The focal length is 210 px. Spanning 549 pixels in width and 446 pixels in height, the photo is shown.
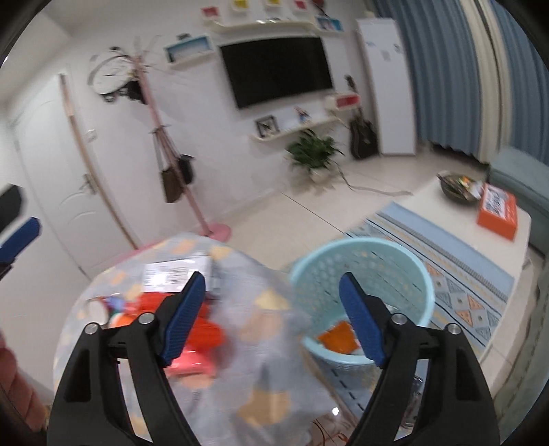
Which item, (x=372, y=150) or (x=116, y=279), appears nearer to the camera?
(x=116, y=279)

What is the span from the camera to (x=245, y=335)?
23.1 cm

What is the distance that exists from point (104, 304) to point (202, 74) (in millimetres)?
1770

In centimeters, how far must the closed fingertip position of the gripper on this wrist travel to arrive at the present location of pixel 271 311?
14.4

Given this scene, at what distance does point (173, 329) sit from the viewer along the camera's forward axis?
0.067m

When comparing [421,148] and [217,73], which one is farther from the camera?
[421,148]

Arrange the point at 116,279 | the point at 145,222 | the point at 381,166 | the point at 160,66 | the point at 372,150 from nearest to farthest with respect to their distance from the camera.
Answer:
the point at 116,279 → the point at 160,66 → the point at 145,222 → the point at 381,166 → the point at 372,150

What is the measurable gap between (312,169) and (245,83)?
1015 millimetres

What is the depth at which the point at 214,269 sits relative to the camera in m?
0.304

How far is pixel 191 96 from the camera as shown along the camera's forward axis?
139.8 centimetres

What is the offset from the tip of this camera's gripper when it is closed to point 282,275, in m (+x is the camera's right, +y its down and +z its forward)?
(0.013, 0.052, 0.222)

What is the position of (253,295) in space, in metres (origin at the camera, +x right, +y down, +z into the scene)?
(-0.029, 0.099, 0.277)

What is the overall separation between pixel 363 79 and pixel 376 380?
281.2 cm

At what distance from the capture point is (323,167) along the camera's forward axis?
76.09 inches

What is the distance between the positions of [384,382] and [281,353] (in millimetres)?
192

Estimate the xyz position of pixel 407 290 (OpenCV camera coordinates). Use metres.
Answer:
(0.270, 0.136, 0.352)

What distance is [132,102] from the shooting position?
118.2 cm

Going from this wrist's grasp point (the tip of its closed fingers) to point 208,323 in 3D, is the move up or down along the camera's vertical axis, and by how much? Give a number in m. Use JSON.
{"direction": "down", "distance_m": 0.073}

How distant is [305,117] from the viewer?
1.894 meters

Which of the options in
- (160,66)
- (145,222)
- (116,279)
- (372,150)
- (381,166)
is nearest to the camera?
(116,279)

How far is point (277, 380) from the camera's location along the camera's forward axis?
0.178 m

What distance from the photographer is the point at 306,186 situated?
209.0cm

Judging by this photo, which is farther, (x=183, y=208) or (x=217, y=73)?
(x=183, y=208)

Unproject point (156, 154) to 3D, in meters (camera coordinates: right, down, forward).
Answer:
(-0.965, -0.561, 1.469)

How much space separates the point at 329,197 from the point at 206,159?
1127mm

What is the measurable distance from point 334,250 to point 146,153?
5.432 ft

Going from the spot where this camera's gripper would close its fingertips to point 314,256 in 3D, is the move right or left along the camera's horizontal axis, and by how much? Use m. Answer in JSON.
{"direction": "right", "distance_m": 0.080}
